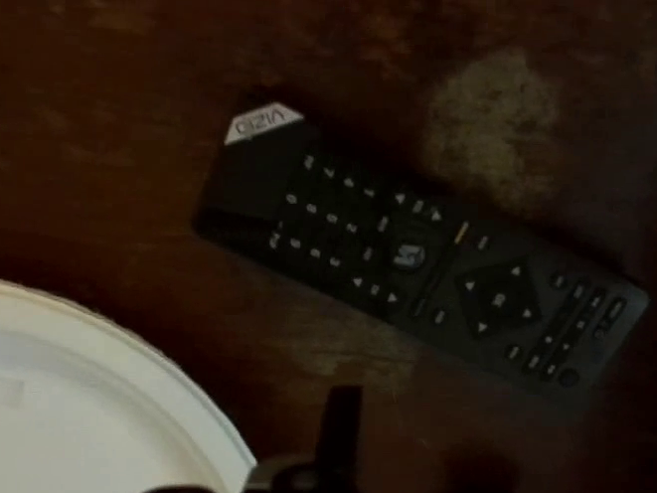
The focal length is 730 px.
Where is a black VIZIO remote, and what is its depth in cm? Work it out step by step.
Position in the image: (352, 227)
Edges: (218, 158), (618, 347)
Apparent size = √((618 - 218)² + (347 - 158)²) = 442 px
Actual size ≈ 16.3 cm
Distance from the camera = focal length · actual size / apparent size = 730 · 16.3 / 442 = 26.9 cm
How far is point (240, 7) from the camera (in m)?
0.25
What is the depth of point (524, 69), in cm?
25.8
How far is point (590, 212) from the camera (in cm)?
28.0
